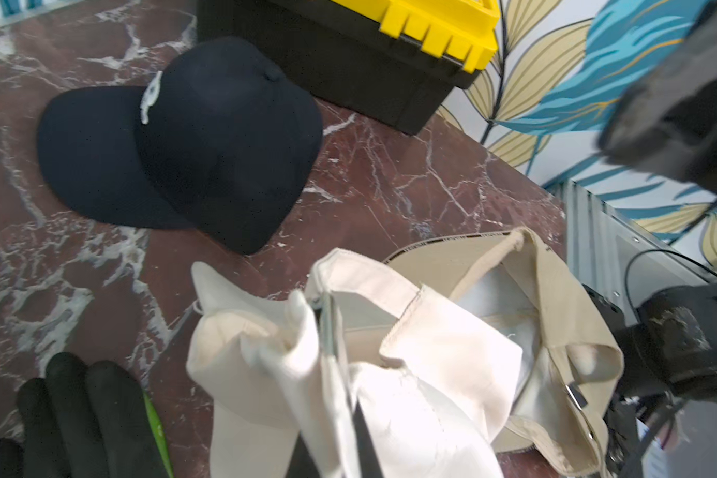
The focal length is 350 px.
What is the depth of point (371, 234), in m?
0.401
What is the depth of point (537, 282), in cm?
33.0
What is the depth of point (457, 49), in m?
0.393
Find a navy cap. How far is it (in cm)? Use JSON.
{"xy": [202, 140], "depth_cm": 27.4}
